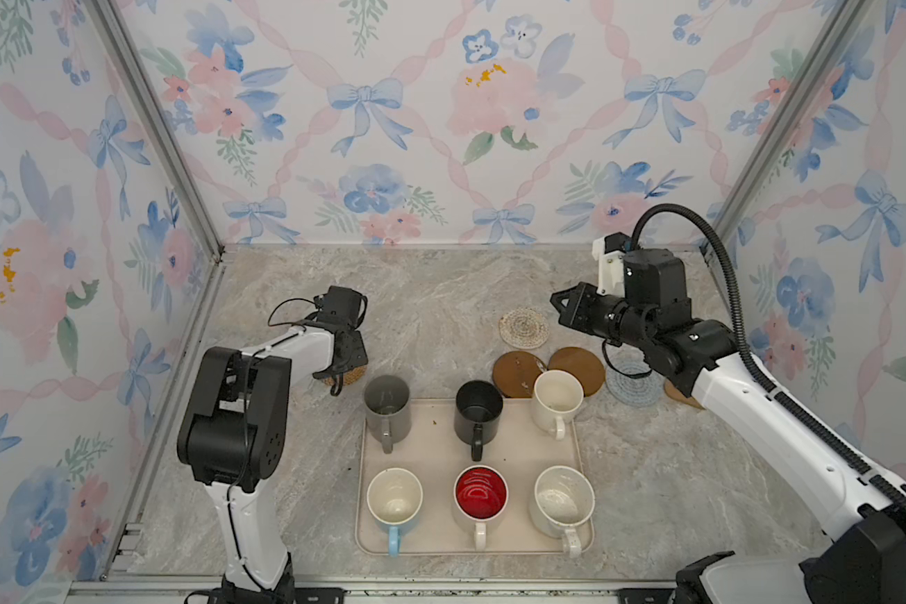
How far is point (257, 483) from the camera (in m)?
0.547
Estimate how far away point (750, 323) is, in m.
1.130
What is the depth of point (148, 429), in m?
0.986
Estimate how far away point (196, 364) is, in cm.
104.4
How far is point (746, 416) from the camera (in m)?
0.509
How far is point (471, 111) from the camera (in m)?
0.996
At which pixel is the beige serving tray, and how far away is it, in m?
(521, 450), 0.918 m
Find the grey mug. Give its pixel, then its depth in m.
(387, 397), 0.883 m
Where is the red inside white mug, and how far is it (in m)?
(481, 491), 0.854 m
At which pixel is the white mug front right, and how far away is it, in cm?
(563, 497), 85.3 cm
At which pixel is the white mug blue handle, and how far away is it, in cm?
(394, 497), 84.4 cm
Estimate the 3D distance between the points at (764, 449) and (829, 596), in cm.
12.6
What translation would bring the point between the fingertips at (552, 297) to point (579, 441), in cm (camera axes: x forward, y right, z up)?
11.0, 7.2, -25.5
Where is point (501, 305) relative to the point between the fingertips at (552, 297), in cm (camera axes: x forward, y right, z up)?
32.3, -3.7, -1.5
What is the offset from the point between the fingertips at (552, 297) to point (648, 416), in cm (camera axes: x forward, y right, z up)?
15.1, 21.2, -21.8
